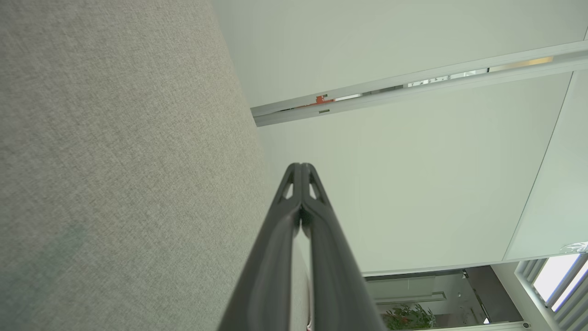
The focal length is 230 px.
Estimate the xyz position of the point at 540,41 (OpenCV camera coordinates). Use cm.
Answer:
(66.6, -31.5, 56.0)

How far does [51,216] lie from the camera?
0.113 metres

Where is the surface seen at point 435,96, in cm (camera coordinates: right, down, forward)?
(43.1, -18.8, 67.4)

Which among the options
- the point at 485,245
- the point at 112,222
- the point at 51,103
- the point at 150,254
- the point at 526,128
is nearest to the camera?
the point at 51,103

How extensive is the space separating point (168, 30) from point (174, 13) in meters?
0.031

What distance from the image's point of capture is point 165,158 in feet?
0.632

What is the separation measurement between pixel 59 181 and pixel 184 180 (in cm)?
9.5

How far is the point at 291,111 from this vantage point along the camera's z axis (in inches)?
29.39

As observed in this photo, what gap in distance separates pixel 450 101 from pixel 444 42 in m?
0.177

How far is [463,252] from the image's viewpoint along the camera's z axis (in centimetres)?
102.6

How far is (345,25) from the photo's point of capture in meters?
0.601

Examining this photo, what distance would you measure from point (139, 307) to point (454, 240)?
1212 millimetres

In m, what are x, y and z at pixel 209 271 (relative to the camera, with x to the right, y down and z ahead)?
(-0.087, 0.115, 0.225)

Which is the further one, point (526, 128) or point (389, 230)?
point (389, 230)

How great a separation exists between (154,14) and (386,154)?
76.0 centimetres

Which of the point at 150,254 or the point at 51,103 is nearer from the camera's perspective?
the point at 51,103

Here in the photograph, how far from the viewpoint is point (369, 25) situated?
1.956 feet

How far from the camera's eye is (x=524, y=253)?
98.7 cm

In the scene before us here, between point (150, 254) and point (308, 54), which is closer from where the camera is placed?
point (150, 254)

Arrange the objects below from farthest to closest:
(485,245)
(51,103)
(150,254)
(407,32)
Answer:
(485,245) > (407,32) > (150,254) > (51,103)

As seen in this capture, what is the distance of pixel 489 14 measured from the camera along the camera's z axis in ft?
1.798

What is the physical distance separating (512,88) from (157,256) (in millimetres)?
927

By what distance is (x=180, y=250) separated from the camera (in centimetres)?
19.3
